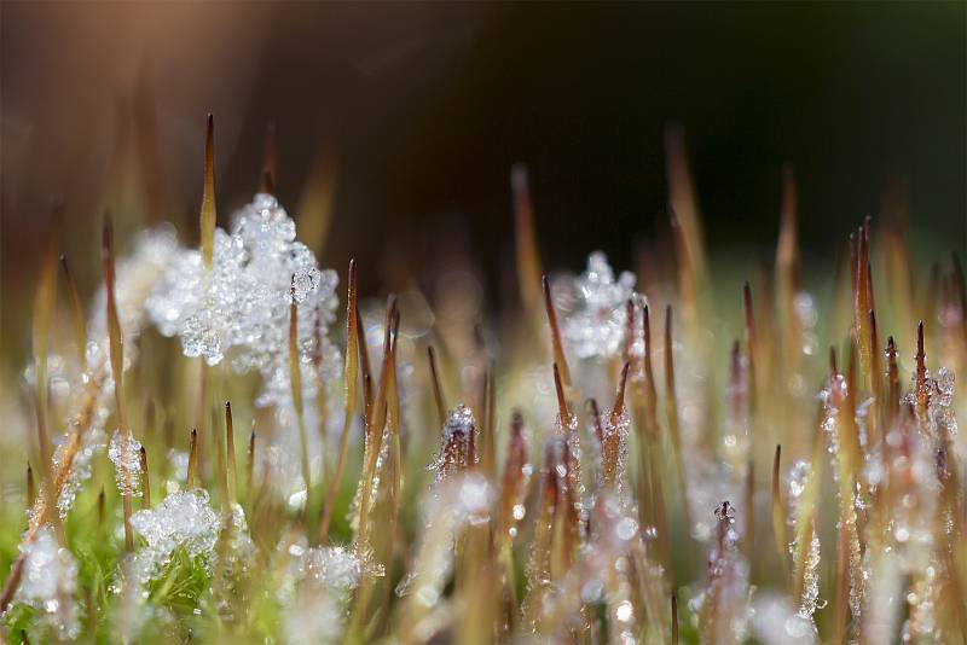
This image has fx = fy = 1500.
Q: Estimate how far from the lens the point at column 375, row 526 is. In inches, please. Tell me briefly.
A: The point at column 375, row 526 has a depth from the camera of 2.0 in.
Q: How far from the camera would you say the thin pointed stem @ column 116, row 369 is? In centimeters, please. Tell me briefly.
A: From the lens, the thin pointed stem @ column 116, row 369 is about 4.9 cm away.
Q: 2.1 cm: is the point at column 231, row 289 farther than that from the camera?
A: Yes
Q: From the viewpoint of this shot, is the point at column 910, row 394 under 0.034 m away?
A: No
